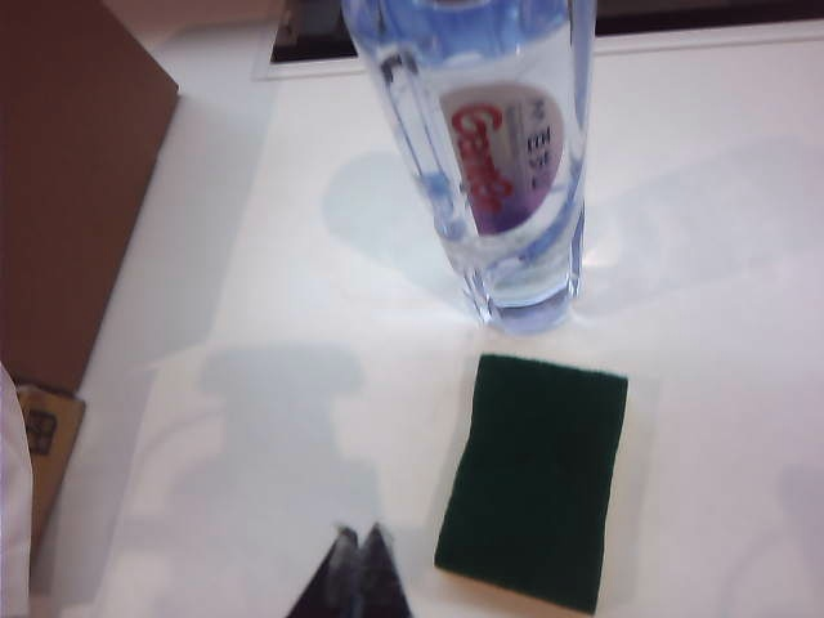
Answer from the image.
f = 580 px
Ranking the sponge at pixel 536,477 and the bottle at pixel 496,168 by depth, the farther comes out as the sponge.
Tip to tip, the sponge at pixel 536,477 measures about 4 inches.
